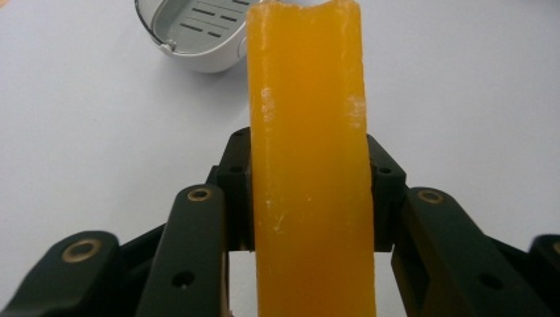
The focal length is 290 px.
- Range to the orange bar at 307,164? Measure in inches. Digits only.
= 3.1
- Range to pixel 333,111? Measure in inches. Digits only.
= 3.1
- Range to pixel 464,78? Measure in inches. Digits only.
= 9.3
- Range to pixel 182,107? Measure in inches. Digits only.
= 9.5
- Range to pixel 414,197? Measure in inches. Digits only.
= 3.0
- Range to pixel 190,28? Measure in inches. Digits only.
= 8.2
